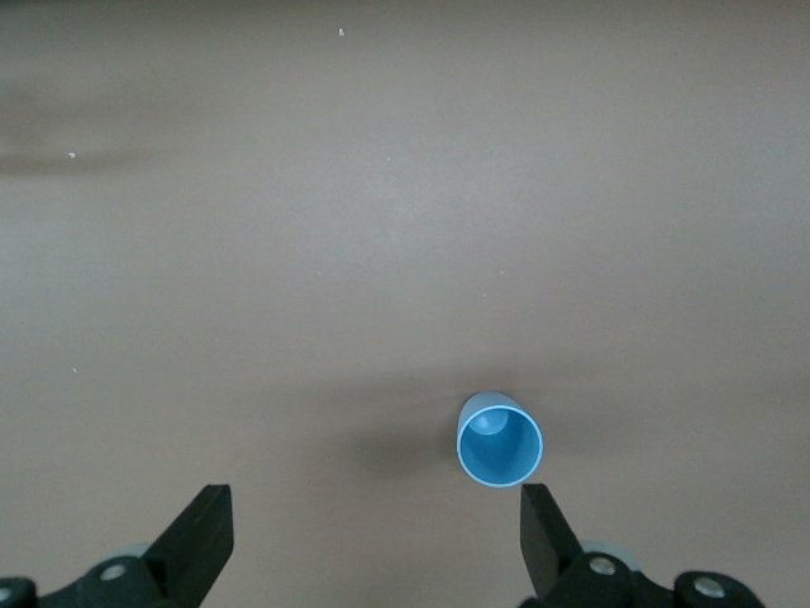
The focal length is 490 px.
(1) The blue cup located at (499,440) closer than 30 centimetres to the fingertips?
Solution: No.
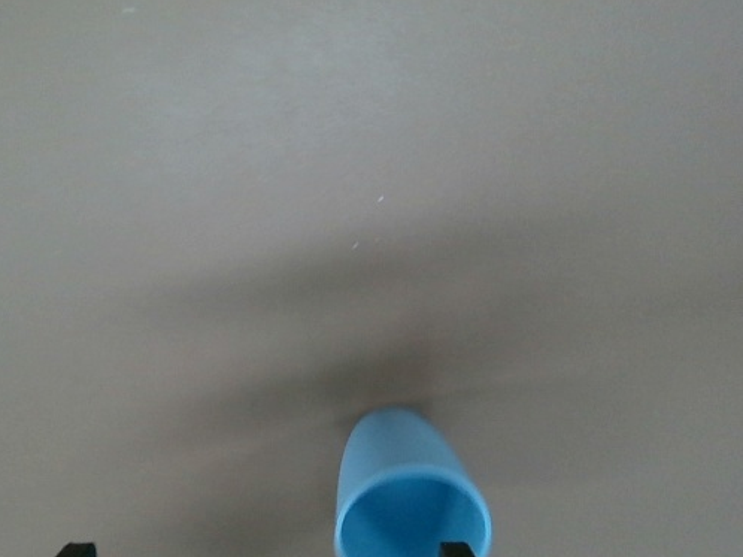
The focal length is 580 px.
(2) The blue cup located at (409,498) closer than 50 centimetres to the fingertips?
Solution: Yes.
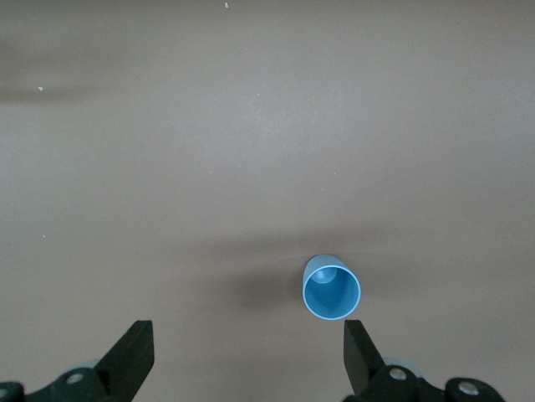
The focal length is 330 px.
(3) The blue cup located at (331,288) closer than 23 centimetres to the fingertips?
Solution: No.
